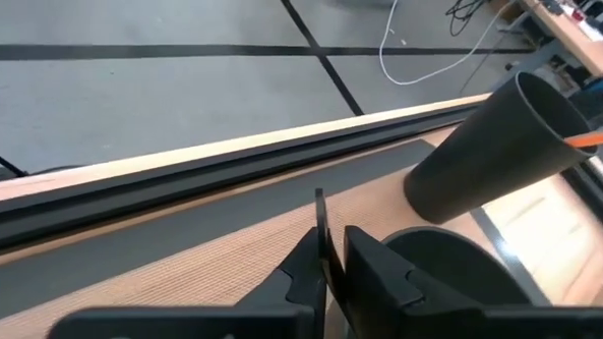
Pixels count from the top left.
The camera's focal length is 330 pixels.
Turning the picture 90 degrees clockwise into portrait, which half would hold the dark cup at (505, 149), the bottom or top? Answer: bottom
Pushing the dark cup from its left side in the image, would it travel toward the middle or the edge of the photo? Answer: the edge
